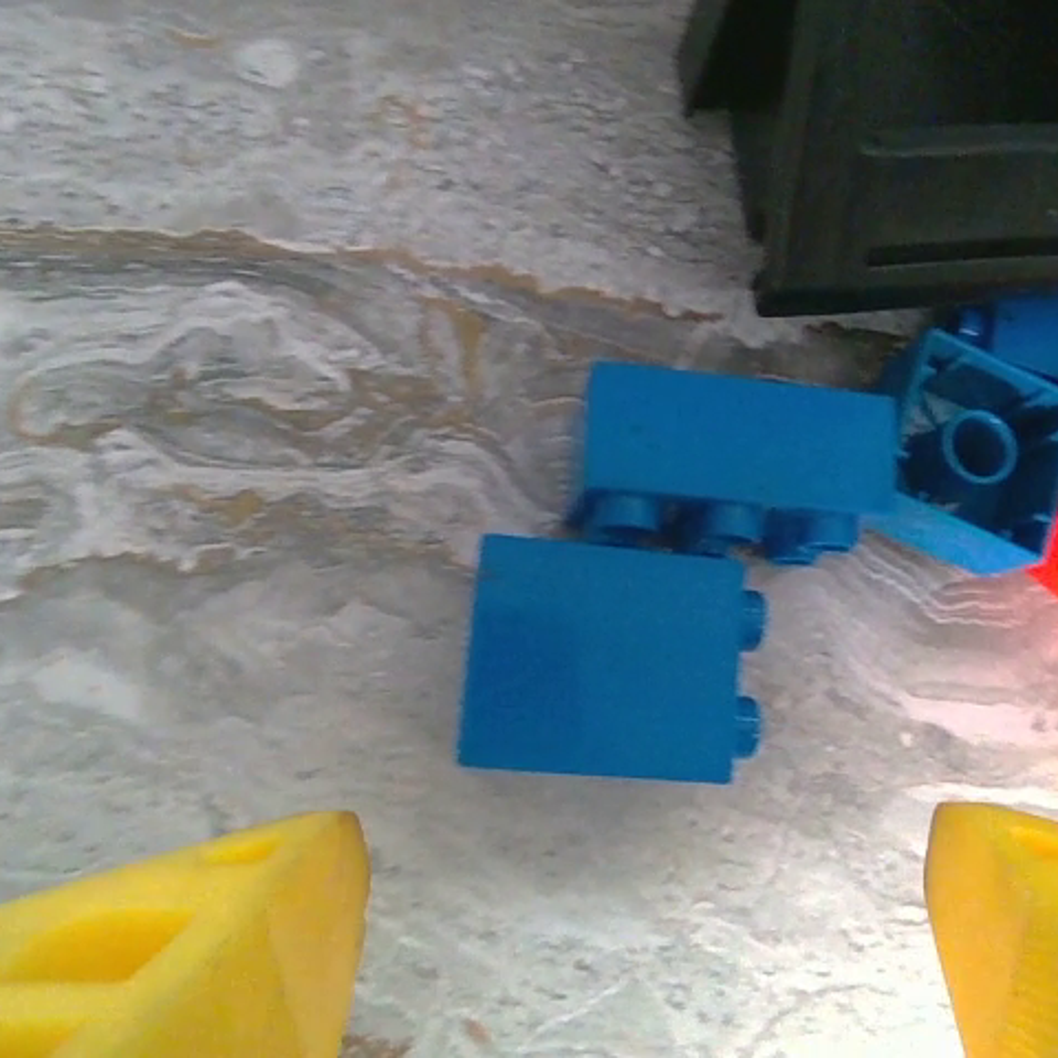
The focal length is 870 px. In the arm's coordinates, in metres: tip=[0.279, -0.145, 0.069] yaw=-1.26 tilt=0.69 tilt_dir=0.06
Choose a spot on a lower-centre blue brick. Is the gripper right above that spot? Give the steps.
Lower-centre blue brick: pixel (607, 649)
Going straight down, the gripper lands at: (578, 808)
Error right in the picture ≈ -0.001 m
Error up in the picture ≈ 0.024 m
Picture right, in the arm's axes = (cos(yaw), sin(yaw)) = (cos(-1.26), sin(-1.26)) = (0.306, -0.952)
Picture up, in the arm's axes = (-sin(yaw), cos(yaw)) = (0.952, 0.306)
Move = error right × picture right + error up × picture up = -0.001 × (0.306, -0.952) + 0.024 × (0.952, 0.306) = (0.023, 0.008) m
New position = tip + move = (0.279, -0.145) + (0.023, 0.008) = (0.302, -0.137) m
Length of the move = √(0.023² + 0.008²) = 0.024 m
Lined up (within 0.02 m)? 0.024 ≥ 0.02, so no
